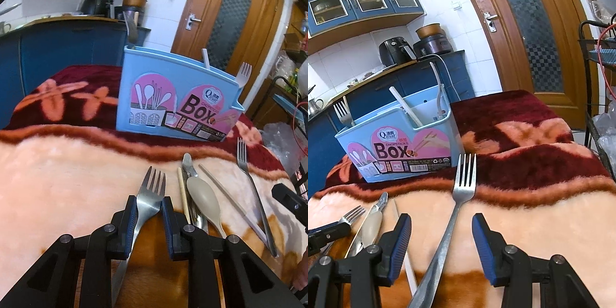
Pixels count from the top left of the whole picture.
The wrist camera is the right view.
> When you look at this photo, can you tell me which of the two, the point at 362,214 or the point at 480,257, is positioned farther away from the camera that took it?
point at 362,214
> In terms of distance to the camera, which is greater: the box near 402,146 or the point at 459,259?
box near 402,146
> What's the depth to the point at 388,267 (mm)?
59
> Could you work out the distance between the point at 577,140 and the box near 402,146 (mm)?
1351
